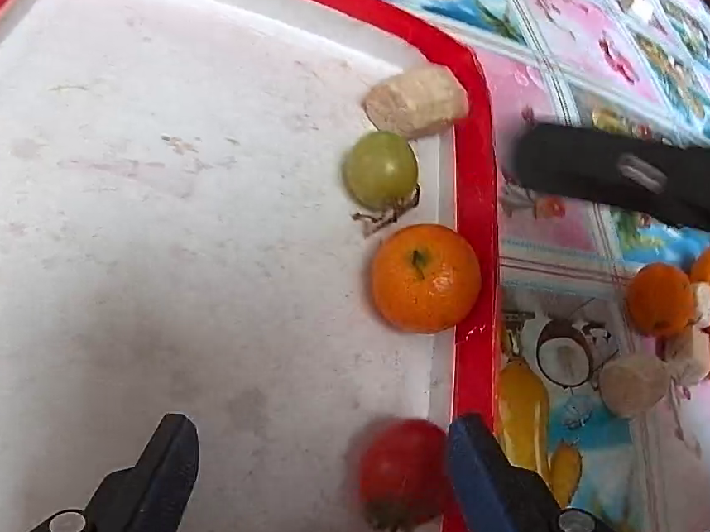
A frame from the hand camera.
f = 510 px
Vertical direction of the red-rimmed white tray at (x=472, y=96) from the red tomato at (x=402, y=479) in the frame: up
versus the red tomato at (x=402, y=479), the red-rimmed white tray at (x=472, y=96) in camera depth: farther
The answer for where the red tomato at (x=402, y=479) is vertically in the image relative to the beige block at (x=418, y=103) is down.
